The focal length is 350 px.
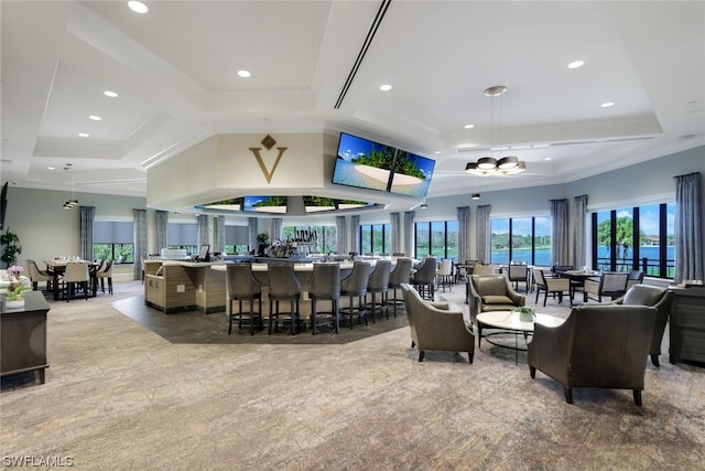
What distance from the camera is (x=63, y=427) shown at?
285 centimetres

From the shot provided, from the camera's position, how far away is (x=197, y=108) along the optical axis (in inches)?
198

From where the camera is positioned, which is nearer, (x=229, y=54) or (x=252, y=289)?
(x=229, y=54)

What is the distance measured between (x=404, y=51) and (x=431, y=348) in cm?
358

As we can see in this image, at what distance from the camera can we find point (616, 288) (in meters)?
7.38

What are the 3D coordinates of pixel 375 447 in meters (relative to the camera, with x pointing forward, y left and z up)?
(2.59, -0.17, -1.57)

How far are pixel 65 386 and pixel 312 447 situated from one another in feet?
9.54

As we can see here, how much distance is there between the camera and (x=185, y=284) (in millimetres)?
7465

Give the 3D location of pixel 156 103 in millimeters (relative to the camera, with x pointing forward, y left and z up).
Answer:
(4883, 2739, 1852)

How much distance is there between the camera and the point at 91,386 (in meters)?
3.65

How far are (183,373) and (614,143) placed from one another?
374 inches

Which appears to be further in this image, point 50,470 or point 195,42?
point 195,42

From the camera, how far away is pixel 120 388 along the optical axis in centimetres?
359

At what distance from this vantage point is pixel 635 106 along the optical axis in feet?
18.8

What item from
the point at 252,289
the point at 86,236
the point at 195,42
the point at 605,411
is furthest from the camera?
the point at 86,236

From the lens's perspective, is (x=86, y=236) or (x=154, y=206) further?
(x=86, y=236)

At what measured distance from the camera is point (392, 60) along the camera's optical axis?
429 cm

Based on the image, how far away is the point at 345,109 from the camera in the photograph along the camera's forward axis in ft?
16.9

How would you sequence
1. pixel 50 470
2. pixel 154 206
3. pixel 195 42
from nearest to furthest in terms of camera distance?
pixel 50 470 → pixel 195 42 → pixel 154 206

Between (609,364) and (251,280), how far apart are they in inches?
182

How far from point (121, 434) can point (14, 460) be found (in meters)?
0.62

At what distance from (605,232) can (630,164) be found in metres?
2.07

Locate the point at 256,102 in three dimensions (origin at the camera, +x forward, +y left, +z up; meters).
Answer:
(5.12, 1.42, 1.96)
